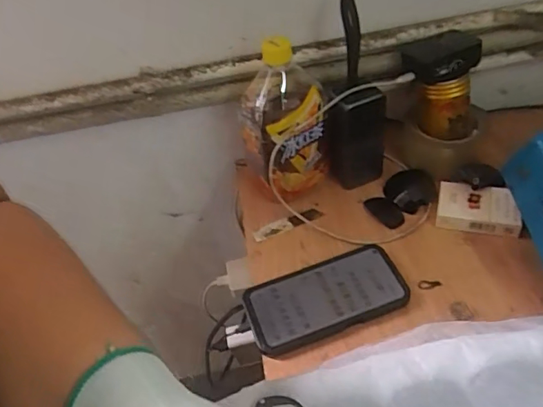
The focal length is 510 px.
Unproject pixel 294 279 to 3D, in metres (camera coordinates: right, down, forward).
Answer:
(0.025, 0.082, 0.555)

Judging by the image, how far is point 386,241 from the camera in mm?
589

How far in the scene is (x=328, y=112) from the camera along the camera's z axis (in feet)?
1.88

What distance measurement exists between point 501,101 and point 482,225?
0.27 metres

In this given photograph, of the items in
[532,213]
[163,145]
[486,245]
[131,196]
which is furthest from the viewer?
[131,196]

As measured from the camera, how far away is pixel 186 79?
607mm

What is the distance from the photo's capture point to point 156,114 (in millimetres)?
626

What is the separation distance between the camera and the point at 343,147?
0.61 m

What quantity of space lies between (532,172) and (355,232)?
0.20 meters

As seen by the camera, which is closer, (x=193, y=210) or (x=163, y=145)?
(x=163, y=145)

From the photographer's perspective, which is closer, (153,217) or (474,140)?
(474,140)

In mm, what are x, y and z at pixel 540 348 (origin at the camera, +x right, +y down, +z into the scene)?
(189, 102, 359)

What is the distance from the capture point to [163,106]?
62.5 centimetres

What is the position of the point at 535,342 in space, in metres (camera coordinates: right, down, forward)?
(0.188, 0.099, 0.363)

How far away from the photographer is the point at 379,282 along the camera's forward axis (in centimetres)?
53.8

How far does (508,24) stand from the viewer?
0.63 meters

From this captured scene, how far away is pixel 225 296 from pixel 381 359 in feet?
1.14

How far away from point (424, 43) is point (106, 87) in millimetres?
382

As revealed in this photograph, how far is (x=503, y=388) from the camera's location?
0.34 meters

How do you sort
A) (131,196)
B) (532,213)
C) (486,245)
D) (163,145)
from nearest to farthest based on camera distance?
(532,213)
(486,245)
(163,145)
(131,196)

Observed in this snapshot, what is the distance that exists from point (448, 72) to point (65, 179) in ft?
1.70

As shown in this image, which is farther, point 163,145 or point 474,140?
point 163,145

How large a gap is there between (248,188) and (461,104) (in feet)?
0.92
